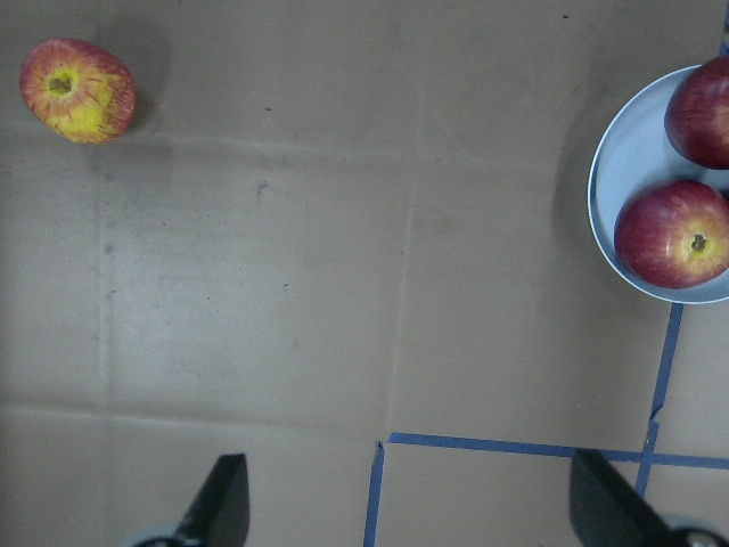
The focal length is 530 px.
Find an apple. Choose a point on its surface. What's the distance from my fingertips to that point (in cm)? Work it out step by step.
Where the fingertips would meet: at (406, 465), depth ≈ 16.0 cm
Apple: at (80, 90), depth ≈ 35.5 cm
Forward = object depth − fingertip depth = 35.5 − 16.0 = 19.5 cm
Right of the fingertips ≈ -20.5 cm
Down from the fingertips ≈ -18.2 cm
Distance = √(forward² + right² + down²) = √(19.5² + (-20.5)² + (-18.2)²) = 33.6 cm
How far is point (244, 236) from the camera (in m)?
0.43
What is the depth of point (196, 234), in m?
0.43
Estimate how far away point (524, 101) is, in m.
0.41
